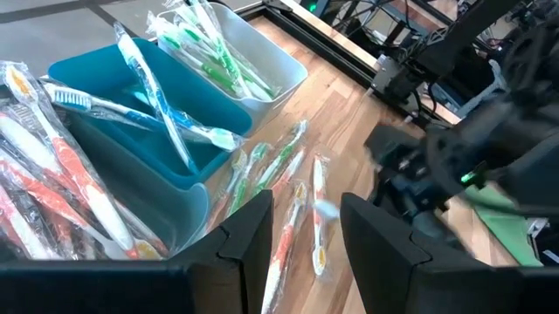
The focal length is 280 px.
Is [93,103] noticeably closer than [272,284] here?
Yes

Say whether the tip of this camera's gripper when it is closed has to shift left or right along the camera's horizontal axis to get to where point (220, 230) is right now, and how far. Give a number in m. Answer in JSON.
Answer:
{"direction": "left", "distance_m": 0.026}

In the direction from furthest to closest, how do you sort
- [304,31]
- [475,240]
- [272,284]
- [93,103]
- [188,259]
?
[304,31], [475,240], [272,284], [93,103], [188,259]

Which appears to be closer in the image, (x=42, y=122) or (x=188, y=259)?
(x=188, y=259)

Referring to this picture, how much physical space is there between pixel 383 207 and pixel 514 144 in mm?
126

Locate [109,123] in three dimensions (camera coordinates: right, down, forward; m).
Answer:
(-0.164, -0.034, 0.268)

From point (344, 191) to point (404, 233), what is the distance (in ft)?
1.20

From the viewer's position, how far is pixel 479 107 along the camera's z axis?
278 millimetres

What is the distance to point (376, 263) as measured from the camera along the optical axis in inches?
2.93

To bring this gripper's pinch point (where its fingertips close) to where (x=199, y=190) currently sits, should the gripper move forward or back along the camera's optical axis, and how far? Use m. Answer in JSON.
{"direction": "forward", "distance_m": 0.144}

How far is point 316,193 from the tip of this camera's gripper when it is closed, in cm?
29.5

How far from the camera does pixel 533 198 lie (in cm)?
19.9

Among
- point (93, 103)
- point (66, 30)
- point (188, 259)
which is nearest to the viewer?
point (188, 259)

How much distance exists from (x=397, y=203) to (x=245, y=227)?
0.818 ft

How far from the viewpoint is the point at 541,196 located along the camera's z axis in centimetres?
19.8

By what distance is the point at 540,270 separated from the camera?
0.113 feet

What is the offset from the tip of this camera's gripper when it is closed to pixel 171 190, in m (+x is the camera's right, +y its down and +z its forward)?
(-0.115, 0.011, 0.161)

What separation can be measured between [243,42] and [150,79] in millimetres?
196

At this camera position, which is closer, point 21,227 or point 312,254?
point 21,227

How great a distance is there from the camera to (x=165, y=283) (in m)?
0.03

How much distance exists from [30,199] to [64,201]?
21 mm

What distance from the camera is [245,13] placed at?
0.60m

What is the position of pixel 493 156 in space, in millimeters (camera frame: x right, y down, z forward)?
(185, -2, 243)

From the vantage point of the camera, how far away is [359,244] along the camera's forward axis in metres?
0.08

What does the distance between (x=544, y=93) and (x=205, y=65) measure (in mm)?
363

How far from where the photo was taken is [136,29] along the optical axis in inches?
69.60

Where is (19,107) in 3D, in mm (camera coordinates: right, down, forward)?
(-210, -42, 225)
